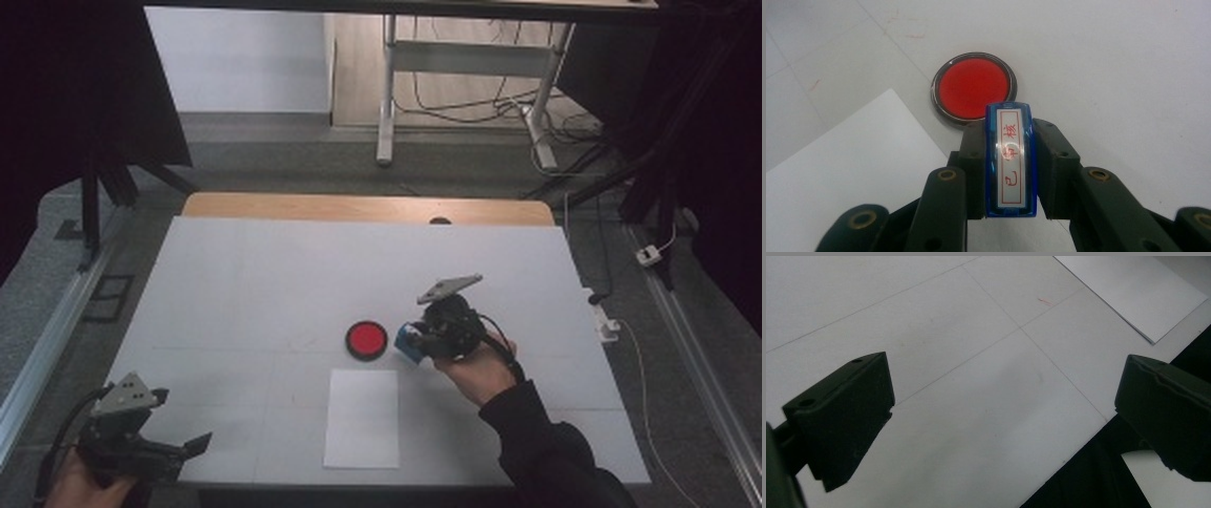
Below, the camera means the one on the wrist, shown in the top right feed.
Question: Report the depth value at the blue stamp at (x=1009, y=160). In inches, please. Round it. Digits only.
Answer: 3

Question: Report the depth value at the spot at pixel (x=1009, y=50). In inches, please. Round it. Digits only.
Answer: 8

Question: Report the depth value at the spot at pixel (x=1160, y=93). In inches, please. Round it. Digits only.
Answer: 7

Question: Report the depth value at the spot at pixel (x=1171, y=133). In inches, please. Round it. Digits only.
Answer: 7

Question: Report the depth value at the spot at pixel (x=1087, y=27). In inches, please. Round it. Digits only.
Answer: 8

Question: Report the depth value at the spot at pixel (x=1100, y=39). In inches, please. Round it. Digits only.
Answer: 8

